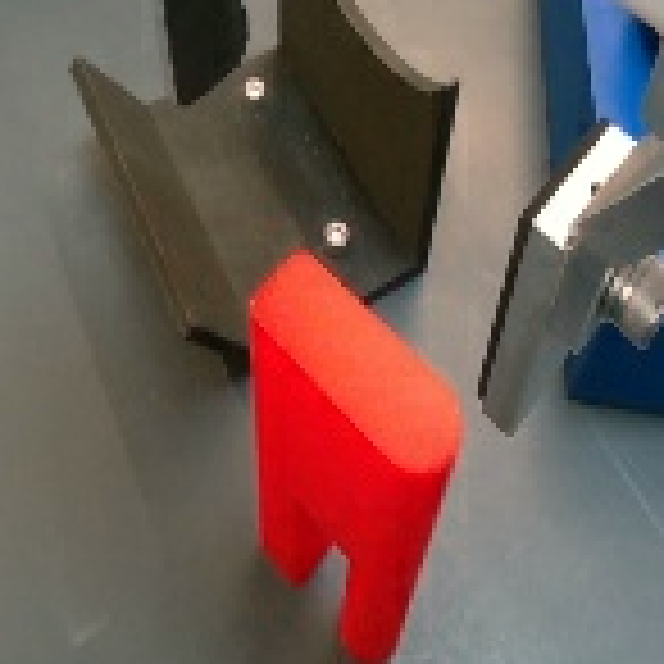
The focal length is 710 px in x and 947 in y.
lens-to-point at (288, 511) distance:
0.203 m
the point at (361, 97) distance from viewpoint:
0.288 m
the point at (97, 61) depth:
0.347 m
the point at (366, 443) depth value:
0.149 m
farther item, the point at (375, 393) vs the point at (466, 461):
the point at (466, 461)
